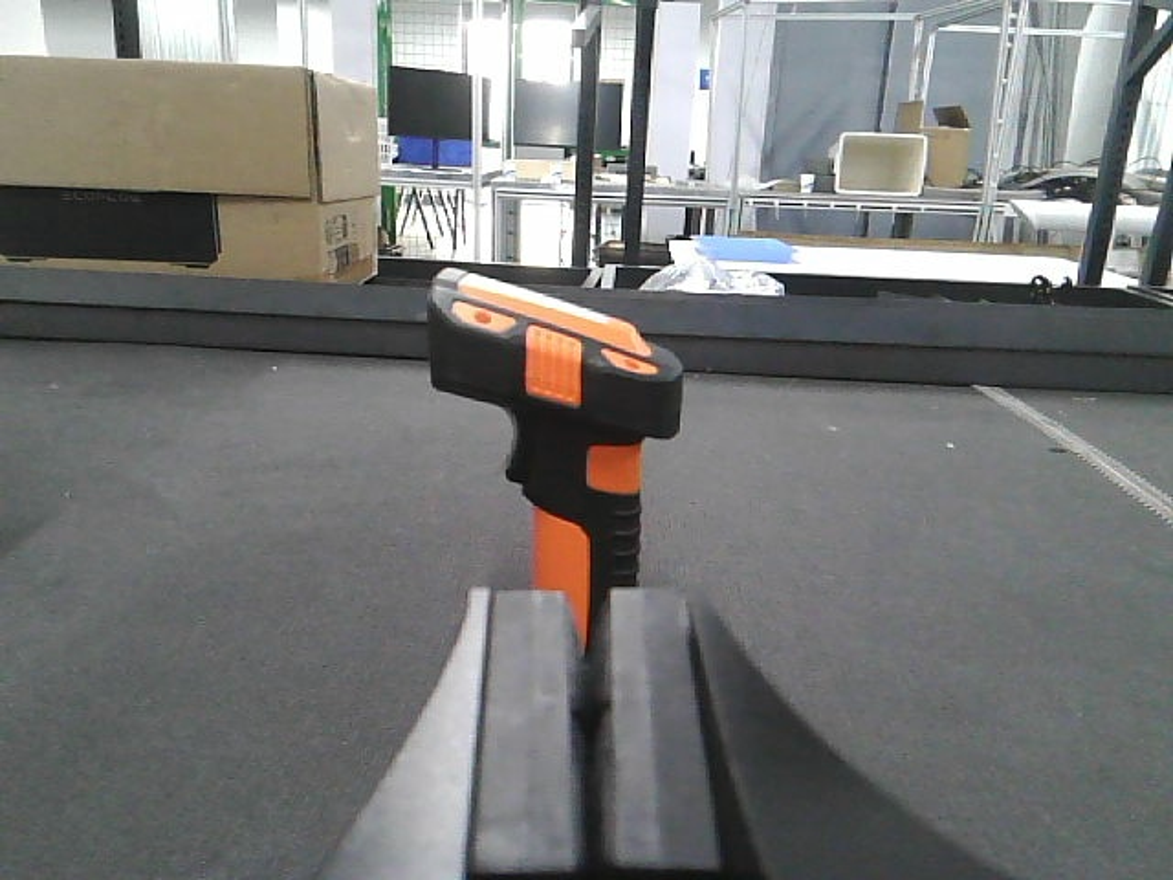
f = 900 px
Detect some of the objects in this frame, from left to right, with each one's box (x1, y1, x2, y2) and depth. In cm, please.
- brown cardboard box: [0, 57, 379, 282], 96.4 cm
- orange black handheld scanner: [429, 270, 682, 640], 32.9 cm

